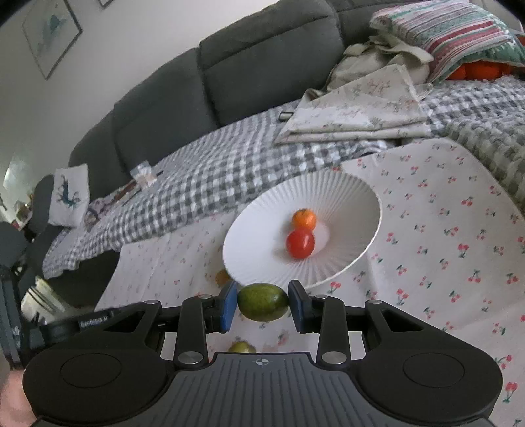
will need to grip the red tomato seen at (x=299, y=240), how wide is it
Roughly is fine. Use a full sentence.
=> The red tomato seen at (x=299, y=240) is approximately 0.04 m in width.
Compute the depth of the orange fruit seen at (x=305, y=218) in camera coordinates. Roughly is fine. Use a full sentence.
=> The orange fruit seen at (x=305, y=218) lies at roughly 0.32 m from the camera.
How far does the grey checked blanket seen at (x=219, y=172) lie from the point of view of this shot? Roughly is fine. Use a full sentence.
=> Relative to the camera, the grey checked blanket seen at (x=219, y=172) sits at a depth of 0.51 m.
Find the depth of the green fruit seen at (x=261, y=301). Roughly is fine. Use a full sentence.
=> The estimated depth of the green fruit seen at (x=261, y=301) from the camera is 0.12 m.
